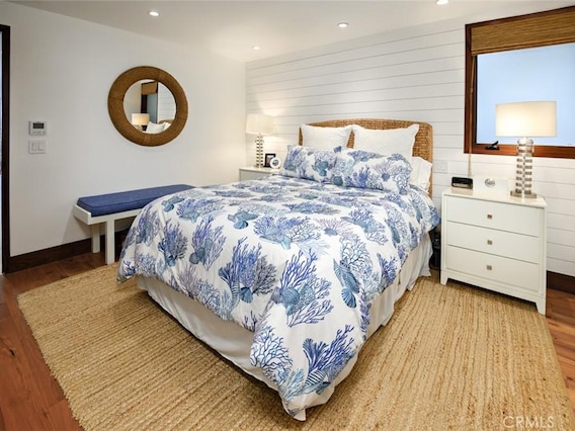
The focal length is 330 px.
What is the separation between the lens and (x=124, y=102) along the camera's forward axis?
3.63 metres

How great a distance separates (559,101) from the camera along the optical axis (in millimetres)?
2595

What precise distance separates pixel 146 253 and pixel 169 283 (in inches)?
13.1

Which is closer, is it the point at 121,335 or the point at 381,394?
the point at 381,394

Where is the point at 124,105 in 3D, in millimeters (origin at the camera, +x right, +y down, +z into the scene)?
(-1768, -1189, 3634)

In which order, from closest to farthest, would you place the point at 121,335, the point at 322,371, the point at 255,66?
the point at 322,371 → the point at 121,335 → the point at 255,66

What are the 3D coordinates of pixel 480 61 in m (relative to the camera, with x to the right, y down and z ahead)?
(1.72, -1.38, 2.93)

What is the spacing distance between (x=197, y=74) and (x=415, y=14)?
8.70 ft

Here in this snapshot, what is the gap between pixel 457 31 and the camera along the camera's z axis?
2.95 metres

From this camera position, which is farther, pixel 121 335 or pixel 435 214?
pixel 435 214

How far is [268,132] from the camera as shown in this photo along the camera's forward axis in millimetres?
4436

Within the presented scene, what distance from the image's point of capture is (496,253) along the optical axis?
7.91ft

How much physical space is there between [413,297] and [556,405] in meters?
1.09

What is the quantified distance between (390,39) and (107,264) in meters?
3.57

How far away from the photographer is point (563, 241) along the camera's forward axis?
2.61m

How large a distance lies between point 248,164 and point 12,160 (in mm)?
2775

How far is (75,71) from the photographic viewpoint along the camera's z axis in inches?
128

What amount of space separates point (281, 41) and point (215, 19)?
89 centimetres

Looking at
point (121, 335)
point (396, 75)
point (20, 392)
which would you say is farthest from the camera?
point (396, 75)

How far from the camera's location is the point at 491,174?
2.87m

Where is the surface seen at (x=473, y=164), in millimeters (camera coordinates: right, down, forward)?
(1685, -463, 2969)

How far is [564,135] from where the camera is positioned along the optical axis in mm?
2579
